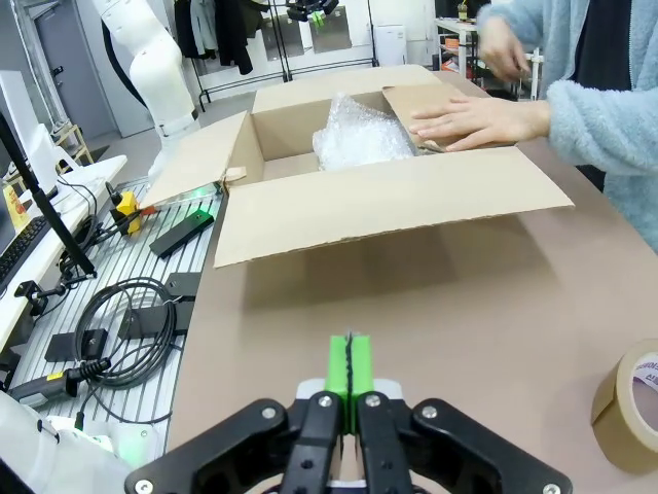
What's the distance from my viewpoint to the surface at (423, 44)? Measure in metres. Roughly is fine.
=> 3.76
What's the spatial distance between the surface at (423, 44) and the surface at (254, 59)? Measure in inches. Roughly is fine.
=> 78
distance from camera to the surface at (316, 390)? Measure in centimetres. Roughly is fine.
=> 12
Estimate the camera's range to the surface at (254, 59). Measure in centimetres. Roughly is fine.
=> 371
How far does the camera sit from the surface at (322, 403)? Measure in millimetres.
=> 102
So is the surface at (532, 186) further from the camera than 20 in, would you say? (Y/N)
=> N
